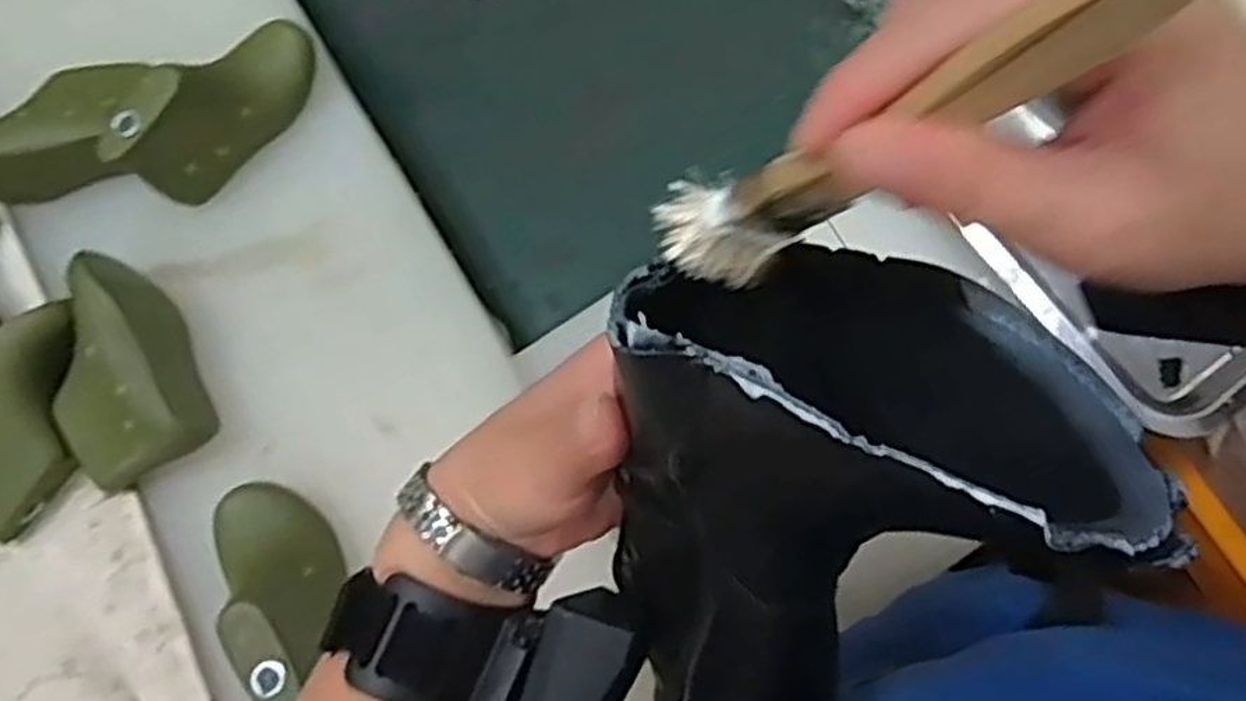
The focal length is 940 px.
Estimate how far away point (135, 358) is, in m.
0.534
